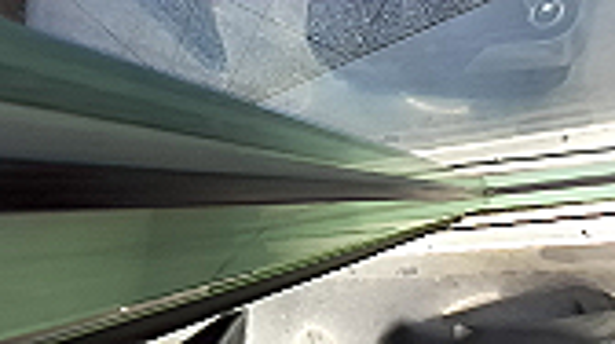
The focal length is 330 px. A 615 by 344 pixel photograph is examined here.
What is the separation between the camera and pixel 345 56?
3.471 ft

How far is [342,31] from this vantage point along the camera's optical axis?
3.381 ft

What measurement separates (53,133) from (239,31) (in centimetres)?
123.9

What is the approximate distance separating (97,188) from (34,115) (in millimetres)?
38

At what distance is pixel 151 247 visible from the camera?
14.7 cm

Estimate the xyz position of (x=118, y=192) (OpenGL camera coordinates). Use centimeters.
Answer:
(-6.2, -0.7, -11.0)

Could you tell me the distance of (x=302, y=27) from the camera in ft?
3.565

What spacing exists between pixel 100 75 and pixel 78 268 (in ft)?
0.271

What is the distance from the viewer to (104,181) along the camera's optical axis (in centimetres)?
10.7

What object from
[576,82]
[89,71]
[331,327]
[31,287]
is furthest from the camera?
[331,327]

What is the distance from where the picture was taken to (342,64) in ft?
3.520

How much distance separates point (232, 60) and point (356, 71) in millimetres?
525

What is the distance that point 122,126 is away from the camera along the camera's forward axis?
0.451 ft

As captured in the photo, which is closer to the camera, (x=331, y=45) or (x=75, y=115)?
(x=75, y=115)

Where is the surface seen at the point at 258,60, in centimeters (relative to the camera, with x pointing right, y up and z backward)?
(-18.1, 41.6, -123.4)

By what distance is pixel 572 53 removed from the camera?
78.5 cm

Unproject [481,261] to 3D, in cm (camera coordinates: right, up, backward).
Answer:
(43.4, -22.4, -82.3)

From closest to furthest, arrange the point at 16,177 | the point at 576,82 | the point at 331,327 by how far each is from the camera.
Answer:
the point at 16,177, the point at 576,82, the point at 331,327

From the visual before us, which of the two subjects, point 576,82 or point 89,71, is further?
point 576,82

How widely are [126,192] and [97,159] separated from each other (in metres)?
0.015

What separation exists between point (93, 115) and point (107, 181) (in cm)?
4.2

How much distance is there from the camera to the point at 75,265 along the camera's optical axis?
0.125m

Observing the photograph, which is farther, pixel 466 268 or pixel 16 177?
pixel 466 268
